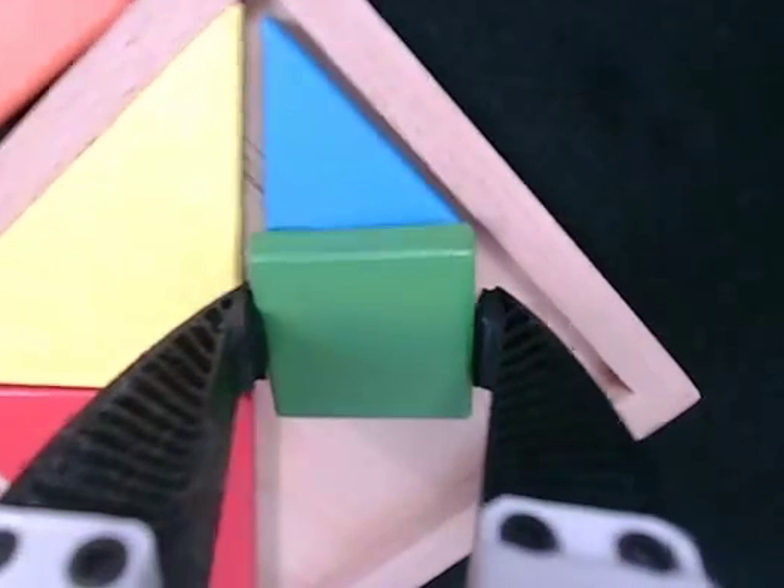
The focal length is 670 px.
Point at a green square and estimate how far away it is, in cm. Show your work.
Pixel: (366, 309)
Edge pixels: (265, 320), (471, 320)
Size in the image = 471 - 265 = 206 px
Actual size ~ 3.5 cm
Depth = focal length * actual size / size in the image = 670 * 3.5 / 206 = 11.4 cm
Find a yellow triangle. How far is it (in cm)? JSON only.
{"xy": [128, 245], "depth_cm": 11.9}
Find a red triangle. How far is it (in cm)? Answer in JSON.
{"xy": [2, 423], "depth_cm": 13.1}
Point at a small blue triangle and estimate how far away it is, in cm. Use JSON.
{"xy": [336, 175], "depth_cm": 11.4}
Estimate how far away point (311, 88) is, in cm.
10.9
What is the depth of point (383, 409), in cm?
12.1
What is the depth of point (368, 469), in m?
0.142
